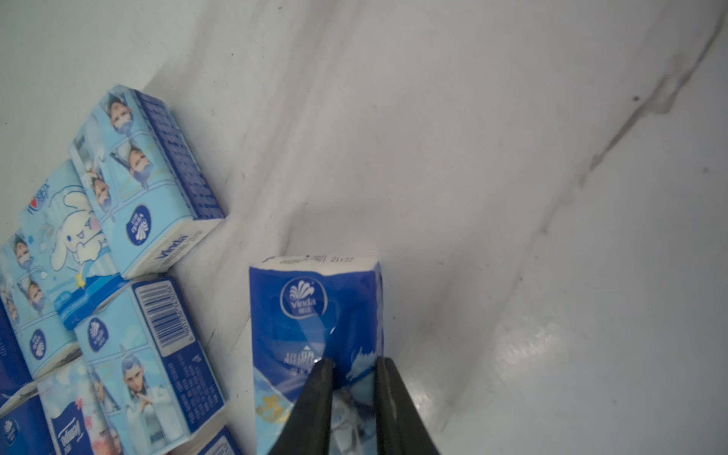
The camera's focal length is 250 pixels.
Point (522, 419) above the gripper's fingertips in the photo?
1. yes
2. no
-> 2
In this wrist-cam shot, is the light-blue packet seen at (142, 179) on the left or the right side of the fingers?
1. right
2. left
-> 2
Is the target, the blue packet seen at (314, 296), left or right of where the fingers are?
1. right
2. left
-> 2
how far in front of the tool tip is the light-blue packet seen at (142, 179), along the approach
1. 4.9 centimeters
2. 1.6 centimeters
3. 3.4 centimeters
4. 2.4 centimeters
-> 1
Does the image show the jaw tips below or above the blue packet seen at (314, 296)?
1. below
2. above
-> 1
